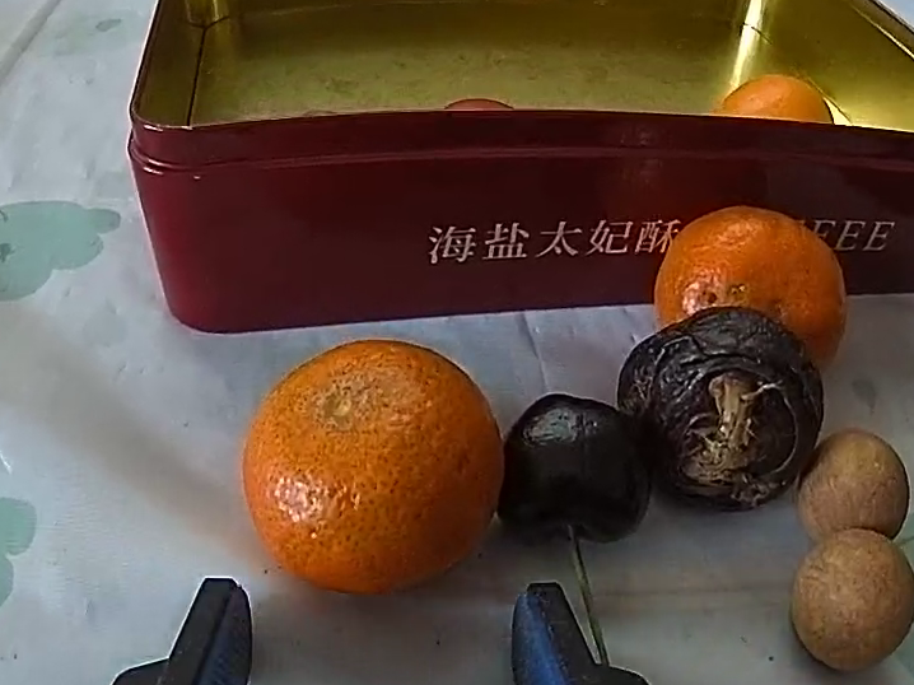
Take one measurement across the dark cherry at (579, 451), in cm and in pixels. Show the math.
Physical size ≈ 2.3 cm
Endpoints: (571, 530), (585, 398)
Apparent size = sqrt((585 - 571)^2 + (530 - 398)^2) = 133 px
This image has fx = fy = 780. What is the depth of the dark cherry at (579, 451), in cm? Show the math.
Depth = focal length * physical size / apparent size = 780 * 2.3 / 133 = 13.5 cm
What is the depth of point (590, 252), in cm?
16.5
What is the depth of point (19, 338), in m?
0.171
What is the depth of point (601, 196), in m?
0.153
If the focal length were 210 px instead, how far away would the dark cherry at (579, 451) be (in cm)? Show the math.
Depth = focal length * physical size / apparent size = 210 * 2.3 / 133 = 3.6 cm
